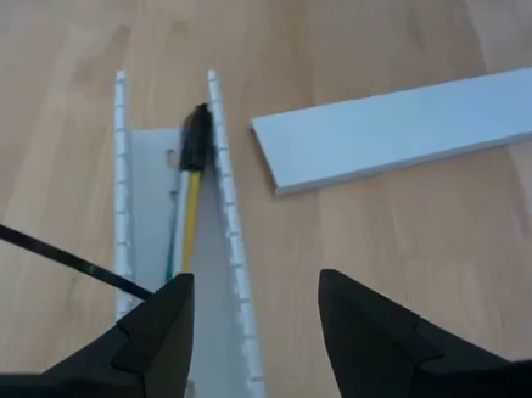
Q1. Were the photo reflected across its horizontal midline, where would the slim black ziptie at pixel column 74, row 262 end up, right or left?
a) right b) left
A1. b

Q2. Poking the slim black ziptie at pixel column 74, row 262 so it moves away from the image's vertical centre line: left or right side?
a) right b) left
A2. a

